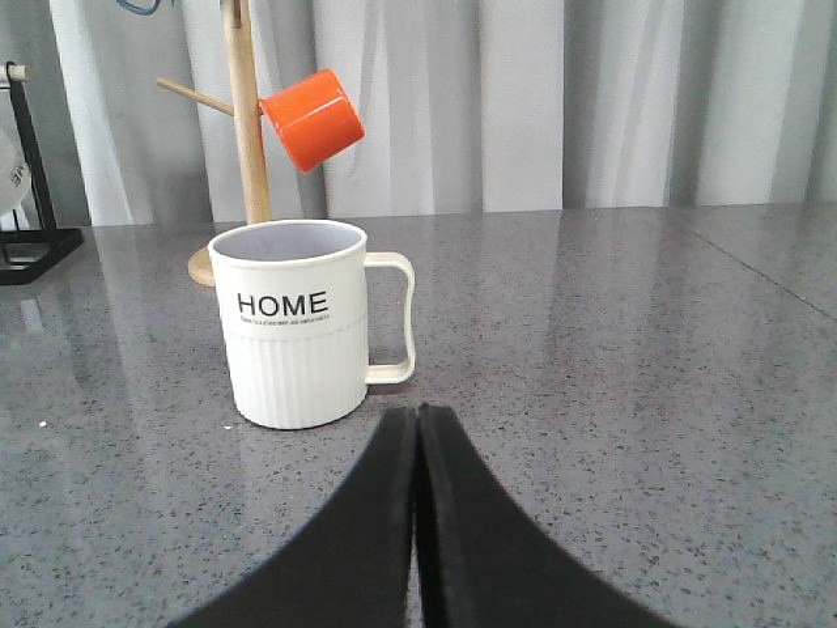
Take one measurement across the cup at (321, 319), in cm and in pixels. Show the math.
Actual size ~ 11.7 cm
Opposite edges: (304, 220), (338, 418)
Size in the image = sqrt((338 - 304)**2 + (418 - 220)**2) = 201 px
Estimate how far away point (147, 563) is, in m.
0.262
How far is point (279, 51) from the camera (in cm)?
69.6
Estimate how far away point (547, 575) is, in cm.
6.5
